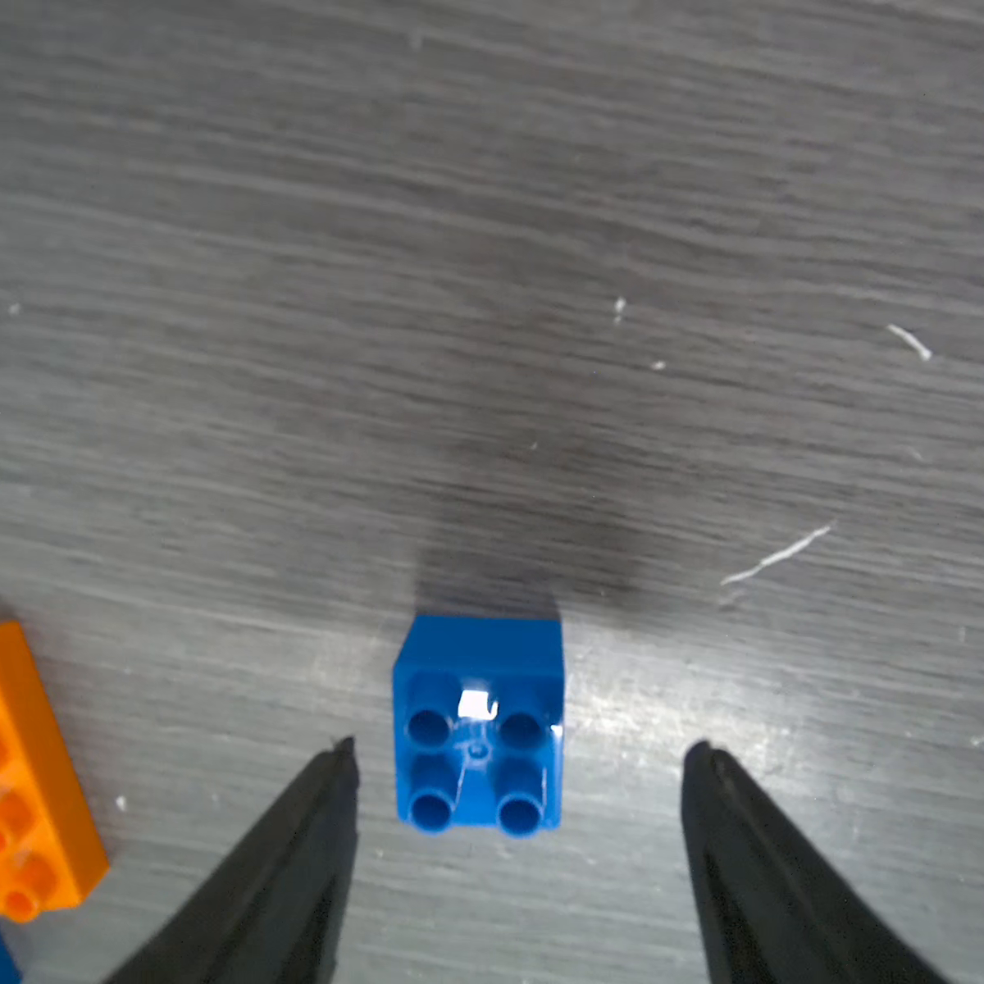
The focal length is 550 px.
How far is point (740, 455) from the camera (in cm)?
10.7
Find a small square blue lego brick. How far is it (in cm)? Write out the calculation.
Pixel: (476, 674)
Edge pixels: (394, 723), (562, 729)
Size in pixels = √((562 - 394)² + (729 - 723)²) = 168 px
Real size ≈ 2.9 cm
Depth = focal length · real size / size in pixels = 550 · 2.9 / 168 = 9.5 cm
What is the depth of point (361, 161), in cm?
9.8
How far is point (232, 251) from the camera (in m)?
0.102
